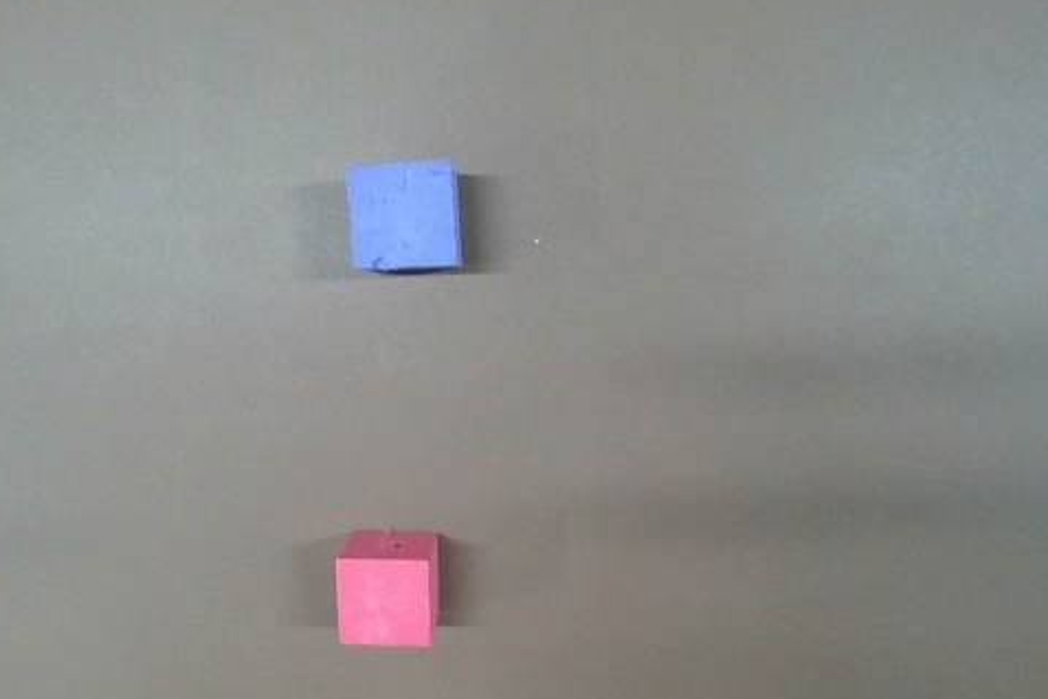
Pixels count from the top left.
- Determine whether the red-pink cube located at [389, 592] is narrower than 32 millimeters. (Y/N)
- N
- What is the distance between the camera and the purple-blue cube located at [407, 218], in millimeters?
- 488 millimeters, roughly.
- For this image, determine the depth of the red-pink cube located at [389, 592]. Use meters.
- The red-pink cube located at [389, 592] sits about 0.542 meters away.
